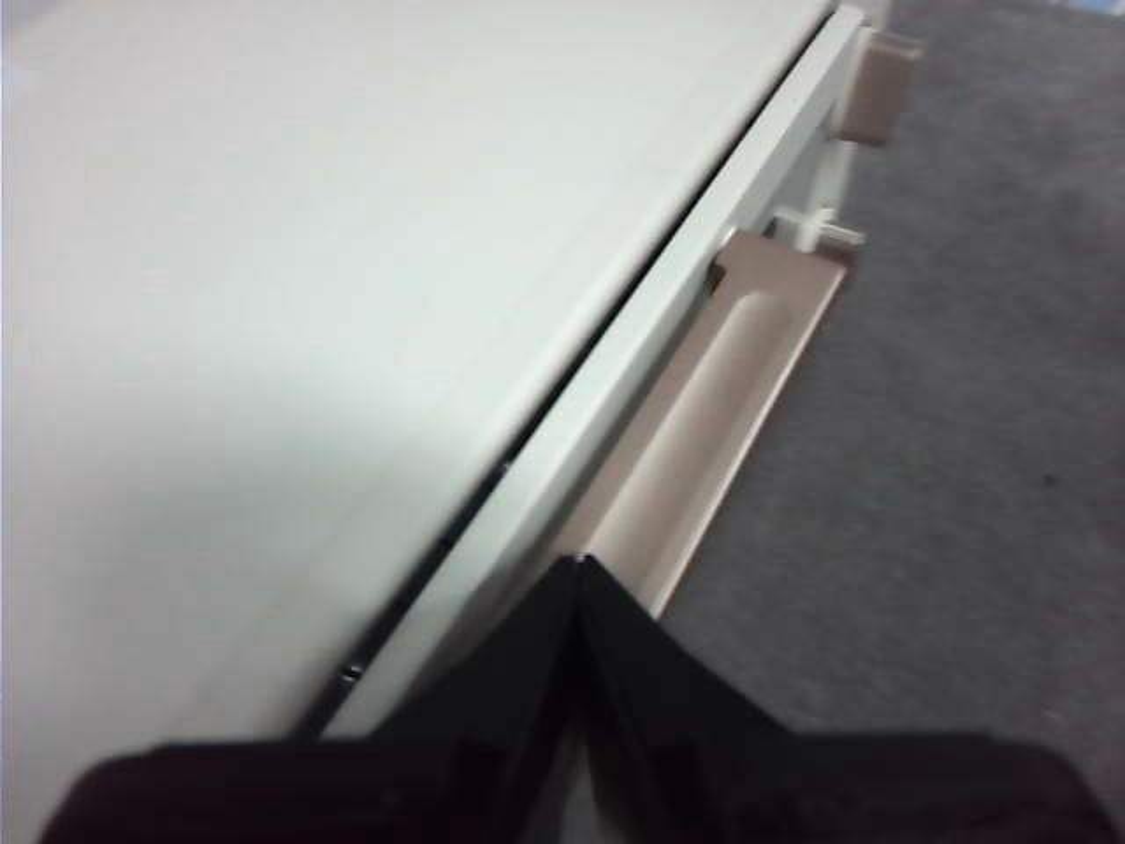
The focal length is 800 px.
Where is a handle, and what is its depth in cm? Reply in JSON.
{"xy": [704, 442], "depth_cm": 14.2}
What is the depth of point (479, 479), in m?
0.14
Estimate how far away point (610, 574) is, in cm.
13.3
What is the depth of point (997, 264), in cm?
40.6
